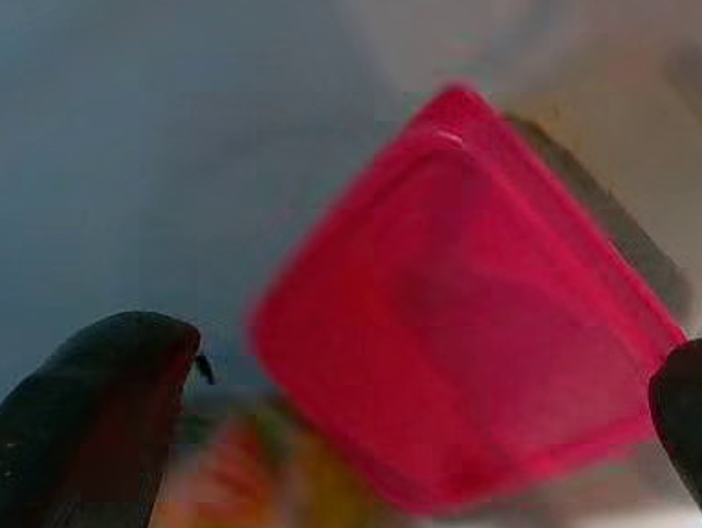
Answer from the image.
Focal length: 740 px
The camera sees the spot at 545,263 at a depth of 0.12 metres.
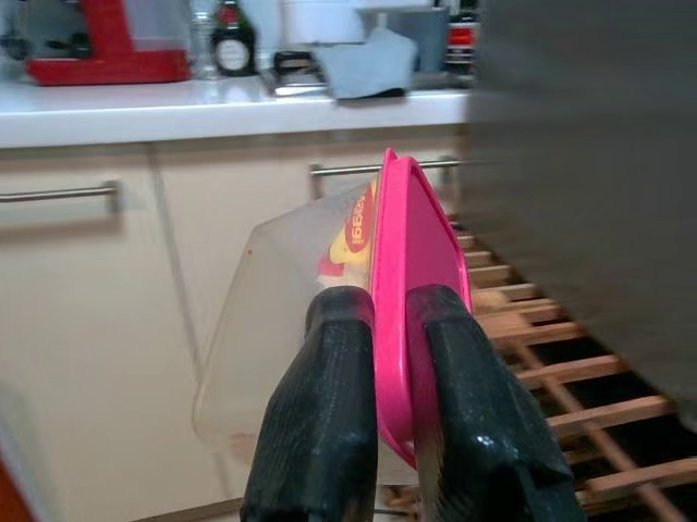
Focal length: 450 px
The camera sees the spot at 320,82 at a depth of 0.59 metres.
